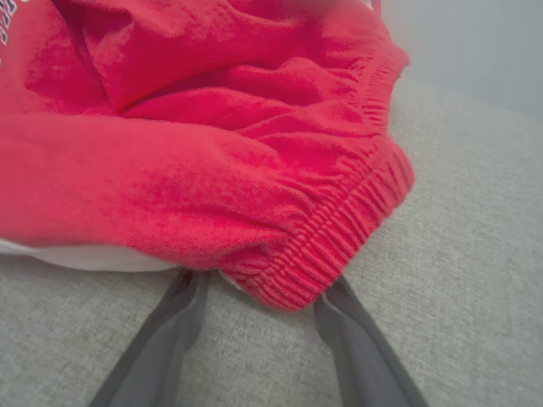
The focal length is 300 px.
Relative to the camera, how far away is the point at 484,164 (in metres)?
0.177

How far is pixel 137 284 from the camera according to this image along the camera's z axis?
9.6 centimetres

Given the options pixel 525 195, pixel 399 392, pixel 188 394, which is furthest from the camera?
pixel 525 195

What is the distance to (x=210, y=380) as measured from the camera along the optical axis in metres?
0.083

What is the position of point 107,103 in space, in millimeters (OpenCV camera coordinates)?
(-76, -46, 133)

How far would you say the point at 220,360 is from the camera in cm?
8.6

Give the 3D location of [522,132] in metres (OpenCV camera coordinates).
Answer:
(0.184, -0.052, 0.223)

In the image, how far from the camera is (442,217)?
5.47 inches

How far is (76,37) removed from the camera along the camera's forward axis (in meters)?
0.122

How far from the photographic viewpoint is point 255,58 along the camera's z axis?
0.436 ft

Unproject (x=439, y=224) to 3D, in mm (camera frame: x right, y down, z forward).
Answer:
(74, 10, 135)

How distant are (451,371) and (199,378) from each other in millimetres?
78

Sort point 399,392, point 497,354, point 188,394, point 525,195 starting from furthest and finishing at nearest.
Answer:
point 525,195, point 497,354, point 188,394, point 399,392

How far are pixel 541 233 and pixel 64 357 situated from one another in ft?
0.655

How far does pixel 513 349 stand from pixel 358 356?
0.073m

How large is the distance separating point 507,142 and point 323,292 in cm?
19.9

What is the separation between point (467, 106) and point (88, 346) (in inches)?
11.24

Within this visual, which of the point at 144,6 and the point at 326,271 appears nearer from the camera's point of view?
the point at 326,271

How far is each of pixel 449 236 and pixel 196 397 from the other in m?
0.117

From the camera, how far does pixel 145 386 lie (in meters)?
0.058

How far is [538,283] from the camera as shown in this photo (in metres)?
0.123

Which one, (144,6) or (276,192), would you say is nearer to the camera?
(276,192)

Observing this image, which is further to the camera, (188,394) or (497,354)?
(497,354)
